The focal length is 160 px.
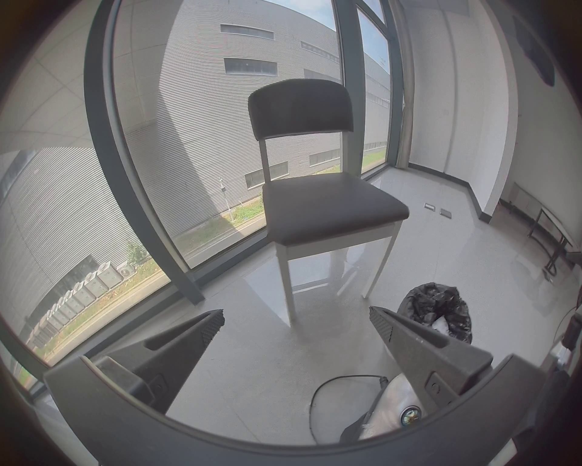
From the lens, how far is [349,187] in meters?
0.474

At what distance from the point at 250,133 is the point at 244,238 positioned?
58.1 centimetres

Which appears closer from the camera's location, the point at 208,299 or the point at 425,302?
the point at 425,302

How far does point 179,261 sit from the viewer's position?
64.5 cm

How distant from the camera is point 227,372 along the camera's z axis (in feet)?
1.352

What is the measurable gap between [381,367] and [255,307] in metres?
0.543

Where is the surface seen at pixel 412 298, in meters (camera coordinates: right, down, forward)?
(0.346, 0.185, 0.360)

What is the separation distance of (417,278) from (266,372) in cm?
80.2

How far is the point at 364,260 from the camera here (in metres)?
0.796

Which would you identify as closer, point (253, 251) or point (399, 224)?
point (399, 224)

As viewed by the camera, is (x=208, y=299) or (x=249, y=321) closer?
(x=249, y=321)

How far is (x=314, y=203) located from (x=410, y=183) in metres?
1.971

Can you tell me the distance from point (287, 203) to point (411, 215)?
1.207 meters

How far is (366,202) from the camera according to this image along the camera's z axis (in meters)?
0.388

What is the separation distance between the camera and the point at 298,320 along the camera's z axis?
578 millimetres

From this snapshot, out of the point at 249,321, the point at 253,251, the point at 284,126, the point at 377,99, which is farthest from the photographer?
the point at 377,99

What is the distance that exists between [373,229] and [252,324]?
558 mm

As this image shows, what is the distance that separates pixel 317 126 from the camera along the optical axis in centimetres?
50.1

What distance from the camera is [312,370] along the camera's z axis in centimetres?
42.3

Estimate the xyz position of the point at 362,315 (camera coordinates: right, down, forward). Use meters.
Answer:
(0.292, 0.335, 0.565)

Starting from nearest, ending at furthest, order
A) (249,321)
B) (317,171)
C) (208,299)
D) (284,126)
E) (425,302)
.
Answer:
(425,302), (284,126), (249,321), (208,299), (317,171)

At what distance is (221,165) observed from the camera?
662 mm

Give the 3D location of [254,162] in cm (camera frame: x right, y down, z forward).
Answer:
(-19.6, -37.5, 77.4)
